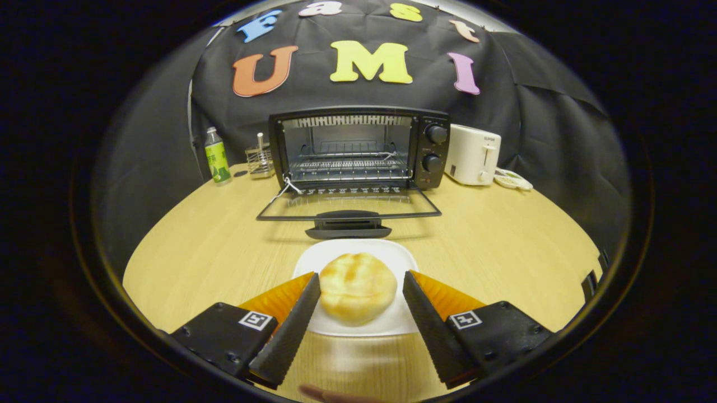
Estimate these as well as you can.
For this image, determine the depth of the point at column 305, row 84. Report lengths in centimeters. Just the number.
52.6
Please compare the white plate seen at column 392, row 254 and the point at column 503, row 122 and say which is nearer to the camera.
white plate seen at column 392, row 254
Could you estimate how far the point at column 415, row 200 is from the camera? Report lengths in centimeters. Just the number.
34.0
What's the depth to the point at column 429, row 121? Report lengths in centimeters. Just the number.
26.4
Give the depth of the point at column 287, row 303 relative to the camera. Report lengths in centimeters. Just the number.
9.2
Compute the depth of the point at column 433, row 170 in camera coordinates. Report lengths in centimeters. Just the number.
31.2
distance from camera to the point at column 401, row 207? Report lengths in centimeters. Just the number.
31.8
